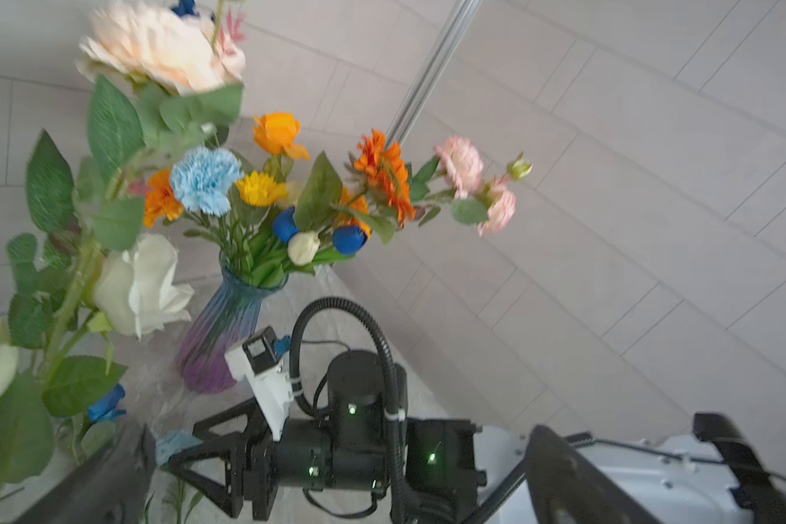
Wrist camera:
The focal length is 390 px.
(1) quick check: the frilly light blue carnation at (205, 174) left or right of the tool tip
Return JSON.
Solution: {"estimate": "left"}
